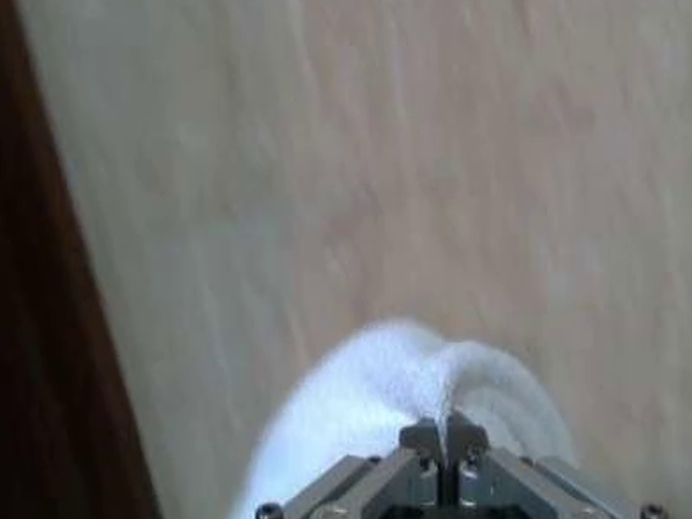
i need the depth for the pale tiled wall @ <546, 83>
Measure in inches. Roughly 11.7 in.
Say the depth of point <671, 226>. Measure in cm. Roughly 30.8 cm.
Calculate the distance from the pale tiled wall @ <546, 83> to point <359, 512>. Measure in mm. Roughly 226 mm.
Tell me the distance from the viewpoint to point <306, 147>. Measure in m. Roughly 0.314 m.
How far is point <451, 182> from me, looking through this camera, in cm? Roughly 31.3 cm.
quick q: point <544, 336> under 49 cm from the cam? Yes.
